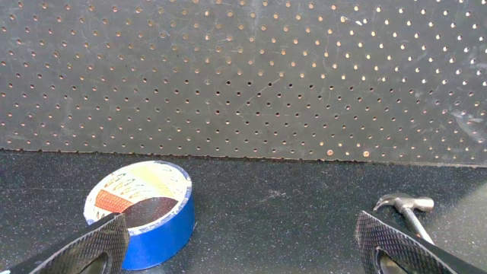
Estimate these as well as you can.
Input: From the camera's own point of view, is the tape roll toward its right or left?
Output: left
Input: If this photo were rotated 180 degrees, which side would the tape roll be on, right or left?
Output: right
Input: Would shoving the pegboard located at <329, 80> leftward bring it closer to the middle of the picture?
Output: yes
